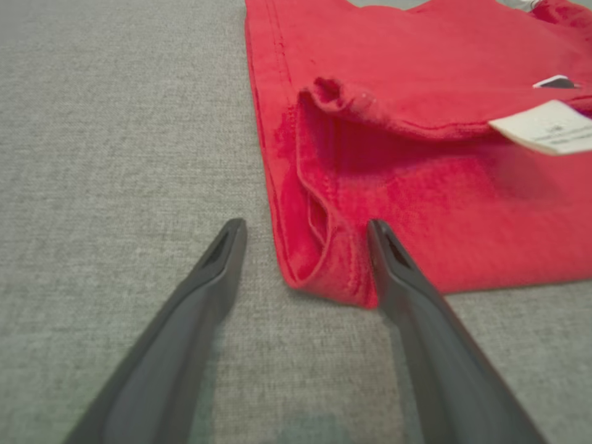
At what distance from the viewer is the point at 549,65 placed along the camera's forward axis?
0.162m

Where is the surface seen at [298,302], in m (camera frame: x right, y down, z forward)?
(0.001, 0.023, 0.087)

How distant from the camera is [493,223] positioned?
0.102m

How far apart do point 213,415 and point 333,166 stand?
8.5 cm

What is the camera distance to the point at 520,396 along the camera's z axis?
0.078 metres

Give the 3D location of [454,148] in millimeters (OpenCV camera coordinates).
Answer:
(63, -29, 116)

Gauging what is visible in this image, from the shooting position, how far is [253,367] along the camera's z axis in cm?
7.8

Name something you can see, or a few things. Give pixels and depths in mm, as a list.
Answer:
- garment (458, 203): 106 mm

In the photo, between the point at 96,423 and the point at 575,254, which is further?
the point at 575,254

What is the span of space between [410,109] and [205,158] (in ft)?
0.258

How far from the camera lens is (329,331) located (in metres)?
0.084

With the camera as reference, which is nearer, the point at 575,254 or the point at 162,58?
the point at 575,254

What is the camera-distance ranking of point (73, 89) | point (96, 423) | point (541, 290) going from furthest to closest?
1. point (73, 89)
2. point (541, 290)
3. point (96, 423)

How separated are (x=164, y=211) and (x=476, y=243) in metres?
0.105

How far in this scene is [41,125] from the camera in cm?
12.0

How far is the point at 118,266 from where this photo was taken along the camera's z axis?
0.089 metres

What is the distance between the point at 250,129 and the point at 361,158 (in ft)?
0.156

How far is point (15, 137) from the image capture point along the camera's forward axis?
0.115 meters
